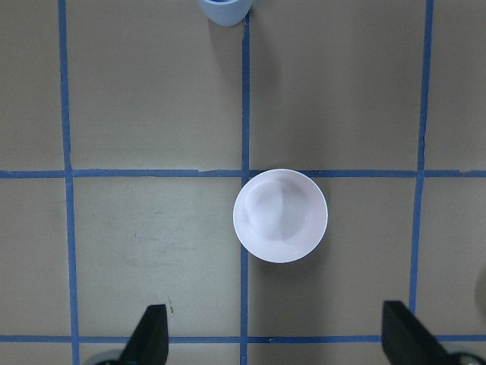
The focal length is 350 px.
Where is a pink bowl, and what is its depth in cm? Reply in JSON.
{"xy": [281, 216], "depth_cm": 48.3}
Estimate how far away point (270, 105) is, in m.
0.47
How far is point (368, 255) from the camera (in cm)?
49.3
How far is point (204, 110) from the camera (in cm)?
47.1
